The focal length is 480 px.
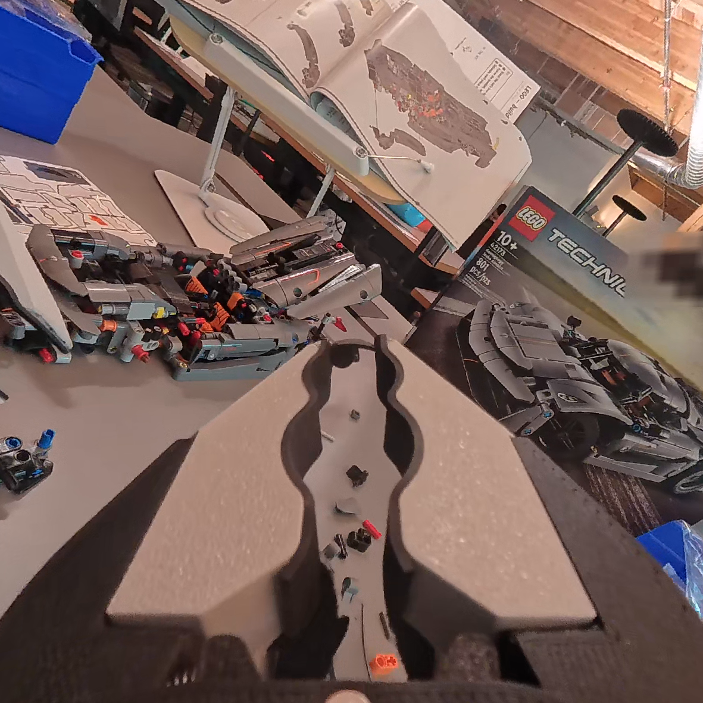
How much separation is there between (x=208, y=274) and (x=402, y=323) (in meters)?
0.43

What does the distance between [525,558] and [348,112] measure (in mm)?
544

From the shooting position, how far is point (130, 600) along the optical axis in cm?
6.2

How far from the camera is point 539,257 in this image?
578 mm

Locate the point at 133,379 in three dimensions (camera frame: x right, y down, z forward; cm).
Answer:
(-14.3, 2.0, 31.4)

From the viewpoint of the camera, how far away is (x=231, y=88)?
56.8 centimetres

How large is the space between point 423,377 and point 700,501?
517 millimetres

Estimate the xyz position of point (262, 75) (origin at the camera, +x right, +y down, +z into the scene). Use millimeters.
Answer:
(-93, -285, 529)

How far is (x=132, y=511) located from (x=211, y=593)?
0.02 metres

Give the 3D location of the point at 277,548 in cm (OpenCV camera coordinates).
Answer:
(-1.1, 3.0, 7.0)

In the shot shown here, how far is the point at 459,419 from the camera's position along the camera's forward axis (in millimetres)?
98

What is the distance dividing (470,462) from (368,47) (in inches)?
23.32

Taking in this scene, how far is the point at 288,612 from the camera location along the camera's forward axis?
6.9 cm

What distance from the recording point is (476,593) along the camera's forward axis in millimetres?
63

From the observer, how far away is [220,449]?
0.09 metres

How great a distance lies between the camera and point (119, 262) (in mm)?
348

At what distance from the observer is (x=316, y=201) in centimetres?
61.2
